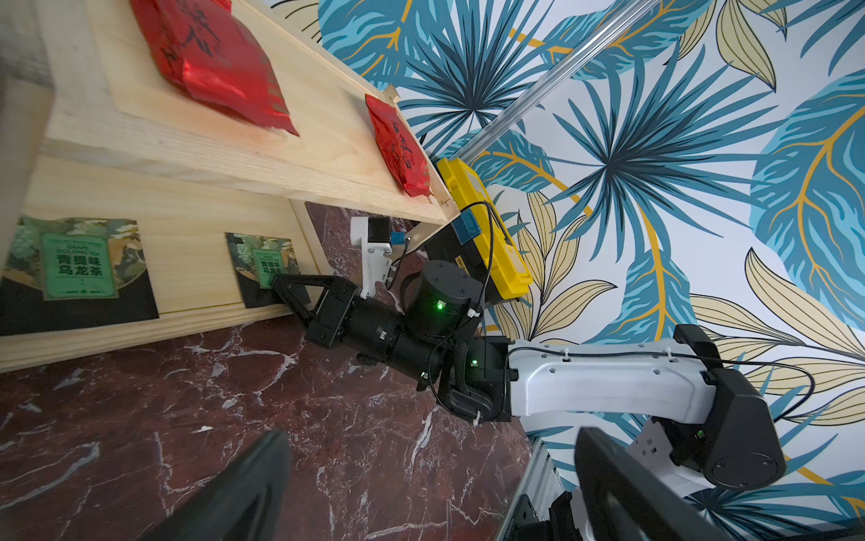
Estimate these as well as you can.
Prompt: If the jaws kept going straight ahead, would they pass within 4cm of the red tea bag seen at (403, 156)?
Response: No

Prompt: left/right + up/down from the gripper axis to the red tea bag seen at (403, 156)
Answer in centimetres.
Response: Left 2.6cm and up 4.8cm

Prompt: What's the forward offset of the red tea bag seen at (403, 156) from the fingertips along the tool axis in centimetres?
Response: 24.0cm

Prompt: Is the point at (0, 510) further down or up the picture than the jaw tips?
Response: Down

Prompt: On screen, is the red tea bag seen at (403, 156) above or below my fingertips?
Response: Above

